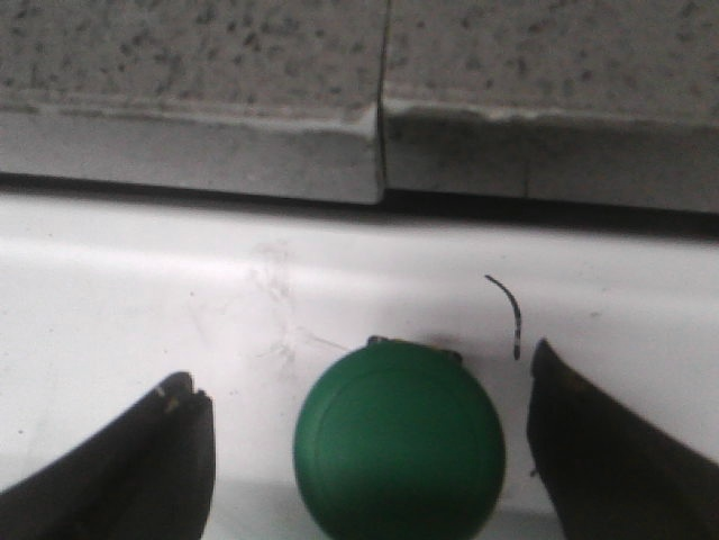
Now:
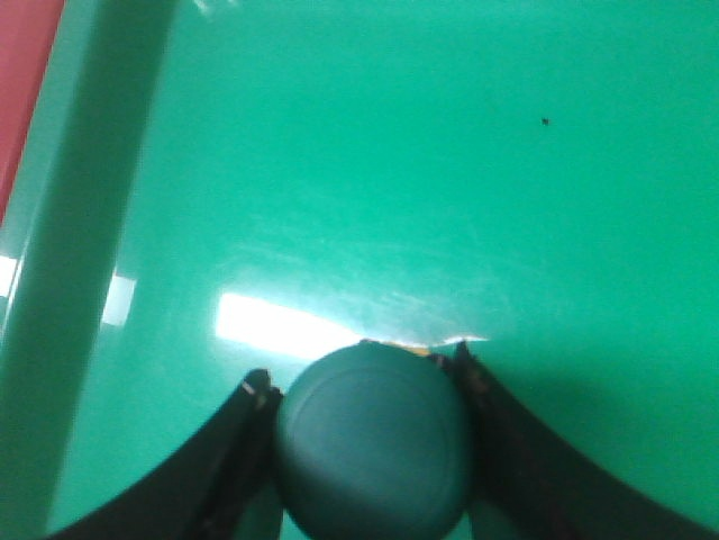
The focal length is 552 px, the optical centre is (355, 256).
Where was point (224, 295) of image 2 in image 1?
out of view
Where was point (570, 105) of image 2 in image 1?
out of view
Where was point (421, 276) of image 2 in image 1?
out of view
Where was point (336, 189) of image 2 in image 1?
out of view
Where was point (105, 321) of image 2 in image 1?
out of view
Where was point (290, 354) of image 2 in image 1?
out of view
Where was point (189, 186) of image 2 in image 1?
out of view
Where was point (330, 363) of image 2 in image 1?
moved
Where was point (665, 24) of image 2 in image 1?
out of view
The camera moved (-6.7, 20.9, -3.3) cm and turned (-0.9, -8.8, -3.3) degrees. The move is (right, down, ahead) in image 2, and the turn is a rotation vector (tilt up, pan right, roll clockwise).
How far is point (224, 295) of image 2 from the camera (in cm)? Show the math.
In image 1: out of view, so can't triangulate
Estimated depth ≈ 19.3 cm
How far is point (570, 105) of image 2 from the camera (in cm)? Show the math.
In image 1: out of view, so can't triangulate
Estimated depth ≈ 18.4 cm
